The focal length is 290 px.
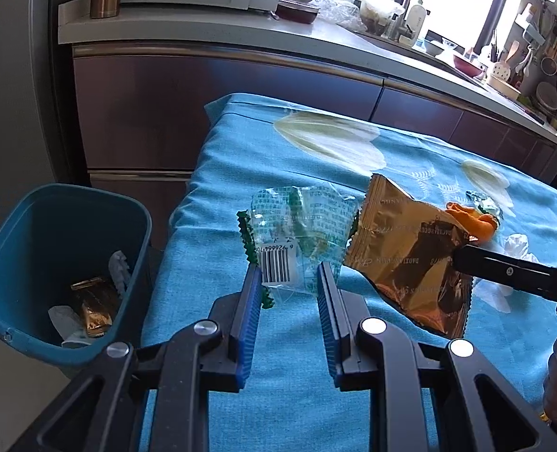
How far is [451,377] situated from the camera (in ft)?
0.192

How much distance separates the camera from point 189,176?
70.9 centimetres

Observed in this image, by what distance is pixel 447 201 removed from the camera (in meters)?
0.343

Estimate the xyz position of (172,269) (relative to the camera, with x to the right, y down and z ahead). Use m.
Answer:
(-0.075, 0.031, 0.197)

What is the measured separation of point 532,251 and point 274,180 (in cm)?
40.0

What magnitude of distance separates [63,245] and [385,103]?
0.735 m

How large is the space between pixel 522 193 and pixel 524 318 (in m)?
0.331

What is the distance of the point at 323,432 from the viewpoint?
0.143 meters

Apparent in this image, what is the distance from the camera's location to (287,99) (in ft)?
1.975

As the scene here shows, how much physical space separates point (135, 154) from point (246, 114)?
1.306 feet

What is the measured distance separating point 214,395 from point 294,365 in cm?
5.4

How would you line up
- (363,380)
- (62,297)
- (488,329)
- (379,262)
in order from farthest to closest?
(62,297)
(488,329)
(379,262)
(363,380)

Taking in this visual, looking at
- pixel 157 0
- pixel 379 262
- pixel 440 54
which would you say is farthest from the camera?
pixel 440 54

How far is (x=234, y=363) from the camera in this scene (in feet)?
0.240

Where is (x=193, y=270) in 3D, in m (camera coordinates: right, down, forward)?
(-0.059, 0.032, 0.200)

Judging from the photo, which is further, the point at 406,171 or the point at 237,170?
the point at 406,171

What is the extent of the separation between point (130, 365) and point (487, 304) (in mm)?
305

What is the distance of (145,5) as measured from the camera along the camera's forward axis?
1.718 ft

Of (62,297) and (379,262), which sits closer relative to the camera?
(379,262)

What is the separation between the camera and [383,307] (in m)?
0.209

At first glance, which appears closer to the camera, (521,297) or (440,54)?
(521,297)

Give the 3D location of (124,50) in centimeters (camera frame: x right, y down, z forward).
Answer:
(-30.3, -32.9, 43.3)

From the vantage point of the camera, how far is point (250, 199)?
0.862 feet
